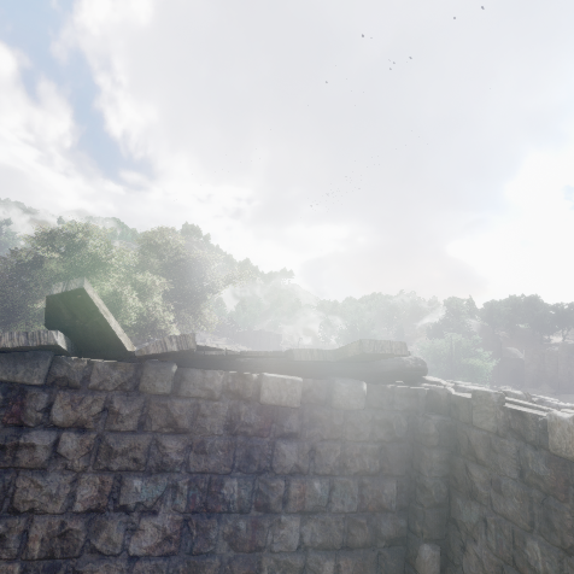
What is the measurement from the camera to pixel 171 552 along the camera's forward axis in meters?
4.49

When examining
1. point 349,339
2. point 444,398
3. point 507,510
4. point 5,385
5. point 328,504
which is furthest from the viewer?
point 349,339

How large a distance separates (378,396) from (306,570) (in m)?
2.24

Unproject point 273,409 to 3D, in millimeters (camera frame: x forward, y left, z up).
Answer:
(5058, 182, -1559)

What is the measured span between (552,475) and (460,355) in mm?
63880

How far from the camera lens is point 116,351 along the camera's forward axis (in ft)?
16.7

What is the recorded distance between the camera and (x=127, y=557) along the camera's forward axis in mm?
4354

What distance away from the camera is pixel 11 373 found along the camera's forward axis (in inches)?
163

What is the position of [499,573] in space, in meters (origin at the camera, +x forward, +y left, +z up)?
(4.42, -2.28, -3.06)

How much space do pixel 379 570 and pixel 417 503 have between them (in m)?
0.94

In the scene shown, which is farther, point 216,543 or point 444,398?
point 444,398

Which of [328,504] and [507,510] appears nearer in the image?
[507,510]

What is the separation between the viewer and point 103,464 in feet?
14.4

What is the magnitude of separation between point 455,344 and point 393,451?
6322 centimetres

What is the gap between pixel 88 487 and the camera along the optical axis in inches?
170

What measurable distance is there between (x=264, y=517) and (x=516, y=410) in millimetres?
3184

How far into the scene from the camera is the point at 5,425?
13.6 ft

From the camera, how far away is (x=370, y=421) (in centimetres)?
547

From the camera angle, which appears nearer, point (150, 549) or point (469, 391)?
point (150, 549)

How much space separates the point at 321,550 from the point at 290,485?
2.82 feet

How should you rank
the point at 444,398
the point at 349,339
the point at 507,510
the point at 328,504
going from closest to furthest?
the point at 507,510 < the point at 328,504 < the point at 444,398 < the point at 349,339

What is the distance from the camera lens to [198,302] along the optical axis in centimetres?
2994

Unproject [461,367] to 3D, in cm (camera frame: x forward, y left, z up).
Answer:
(6184, -2716, -1247)
